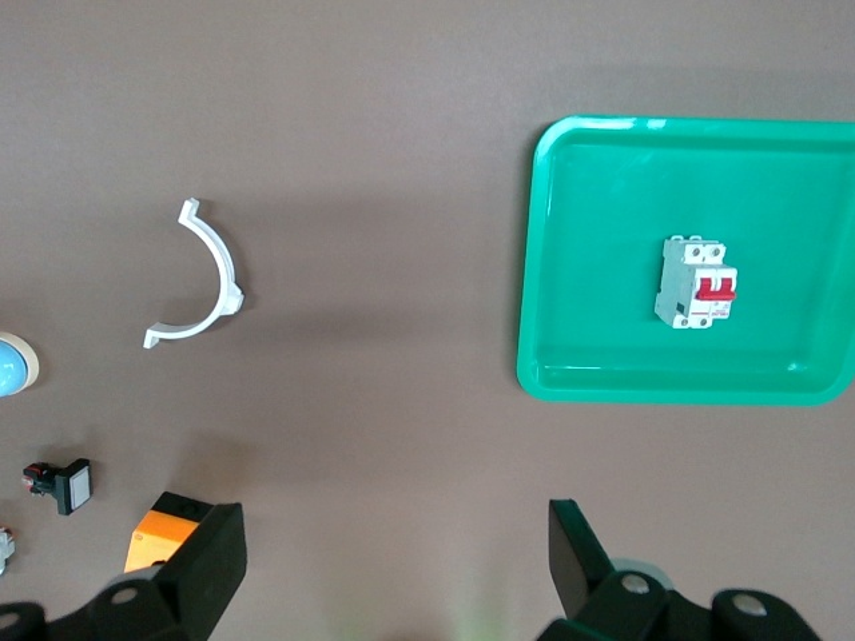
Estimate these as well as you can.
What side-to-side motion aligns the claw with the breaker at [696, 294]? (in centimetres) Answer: 23.7 centimeters right.
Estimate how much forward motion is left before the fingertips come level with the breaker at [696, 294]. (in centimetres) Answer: 27.4 centimeters.
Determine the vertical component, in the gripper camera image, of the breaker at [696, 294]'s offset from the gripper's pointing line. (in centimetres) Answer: 5.2 centimeters up.
